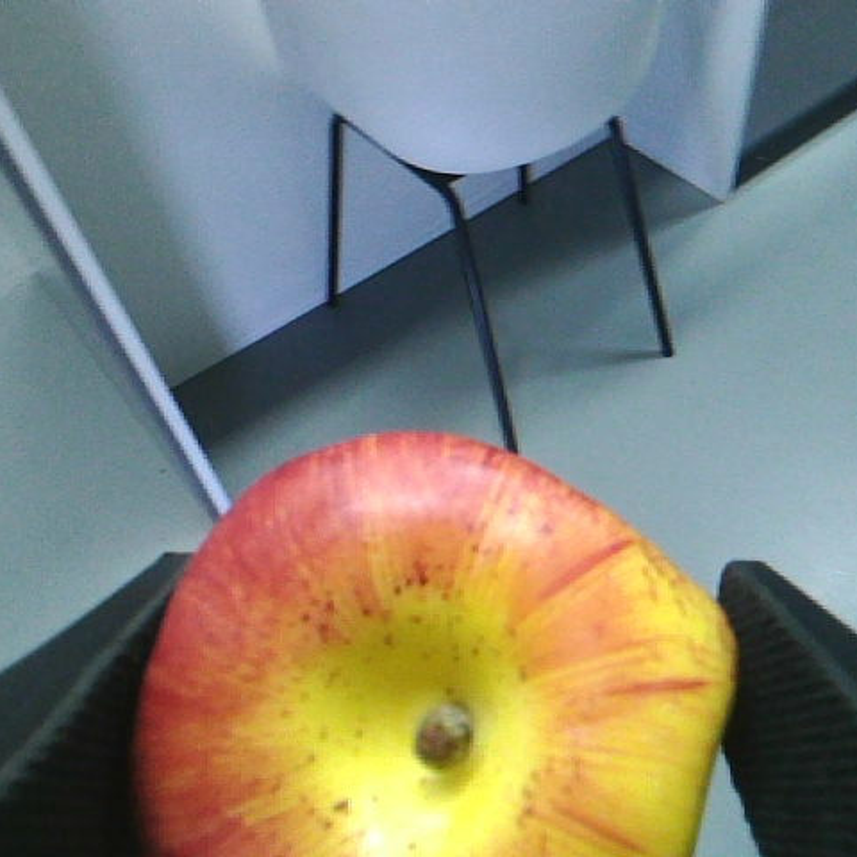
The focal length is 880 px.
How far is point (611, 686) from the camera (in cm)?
9.7
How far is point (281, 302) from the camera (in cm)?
158.3
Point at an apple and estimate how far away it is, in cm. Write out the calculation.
Location: (424, 652)
Edge pixels: (158, 644), (734, 644)
Size in the image = 734 − 158 = 576 px
Real size ≈ 6.7 cm
Distance = focal length × real size ÷ size in the image = 880 × 6.7 ÷ 576 = 10.2 cm
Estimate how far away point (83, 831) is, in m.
0.086
